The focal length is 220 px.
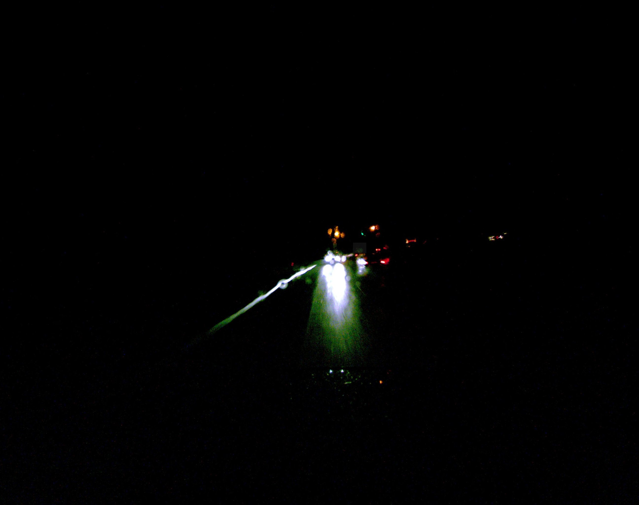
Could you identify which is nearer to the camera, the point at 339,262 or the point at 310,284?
the point at 310,284

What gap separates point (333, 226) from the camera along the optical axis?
261 ft

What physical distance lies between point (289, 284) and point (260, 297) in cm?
433

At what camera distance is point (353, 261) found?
3399 centimetres

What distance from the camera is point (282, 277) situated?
1453cm

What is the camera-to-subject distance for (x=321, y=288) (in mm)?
10654

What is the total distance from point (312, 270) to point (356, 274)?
6.46 meters

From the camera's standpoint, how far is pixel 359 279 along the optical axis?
12732 millimetres

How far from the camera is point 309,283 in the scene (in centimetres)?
1280

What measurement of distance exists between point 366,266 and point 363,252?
92.9ft

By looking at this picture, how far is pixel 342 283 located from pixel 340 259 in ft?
68.9

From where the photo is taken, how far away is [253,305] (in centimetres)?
712

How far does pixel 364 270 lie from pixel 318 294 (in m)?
8.84

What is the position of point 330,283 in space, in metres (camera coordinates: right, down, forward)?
(0.54, 1.49, 11.78)

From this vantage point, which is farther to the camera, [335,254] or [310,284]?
[335,254]

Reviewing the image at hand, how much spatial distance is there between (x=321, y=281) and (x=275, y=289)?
325 cm

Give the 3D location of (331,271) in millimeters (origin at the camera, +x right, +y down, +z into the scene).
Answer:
(911, 1386, 18749)

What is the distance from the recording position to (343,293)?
29.0ft

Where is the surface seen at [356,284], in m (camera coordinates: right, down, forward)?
(1.78, 1.44, 11.08)

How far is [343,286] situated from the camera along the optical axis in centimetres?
1043
